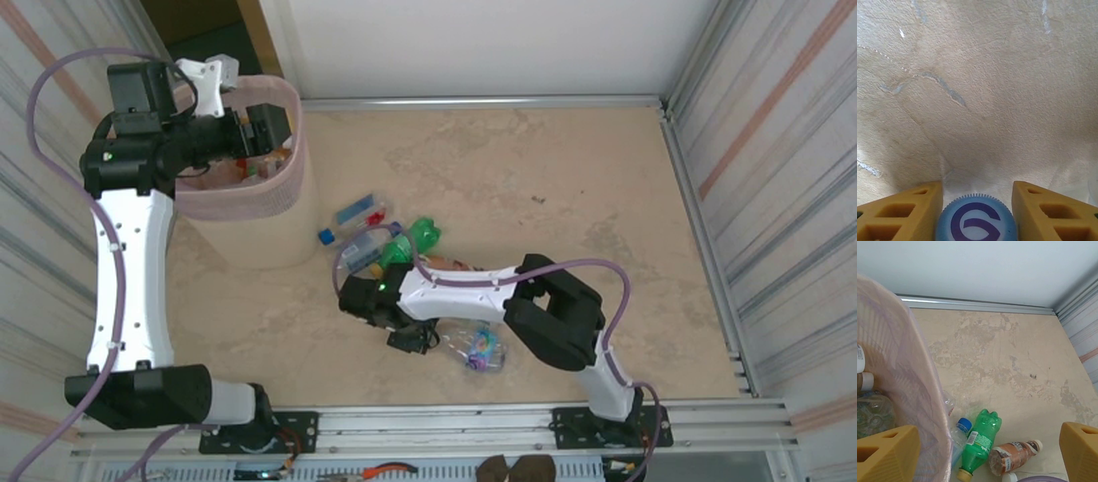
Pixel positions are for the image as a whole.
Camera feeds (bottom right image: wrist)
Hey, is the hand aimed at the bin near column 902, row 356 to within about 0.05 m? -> Nope
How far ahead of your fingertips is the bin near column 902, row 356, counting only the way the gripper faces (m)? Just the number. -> 0.117
